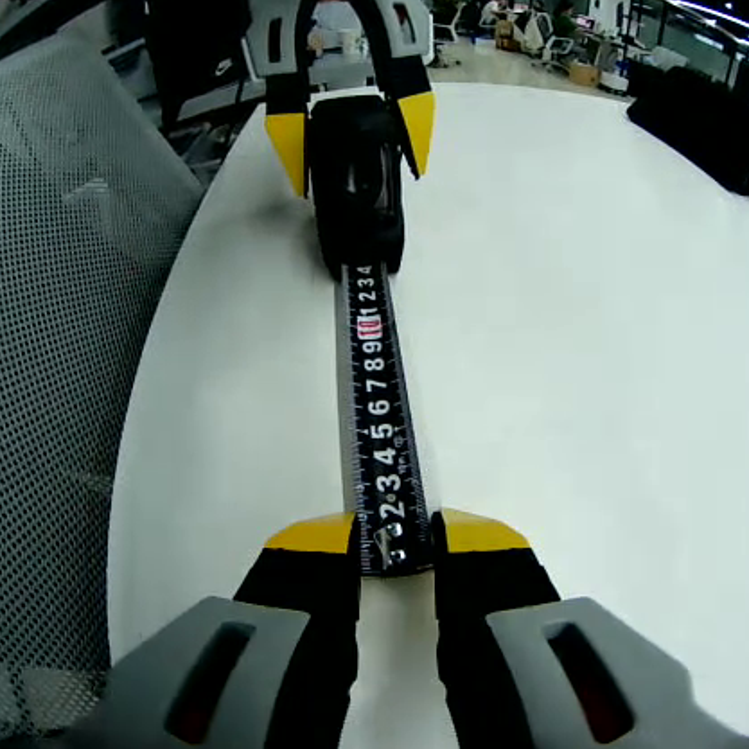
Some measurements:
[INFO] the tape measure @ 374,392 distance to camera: 14.7 centimeters
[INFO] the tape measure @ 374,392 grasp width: 2.5 centimeters
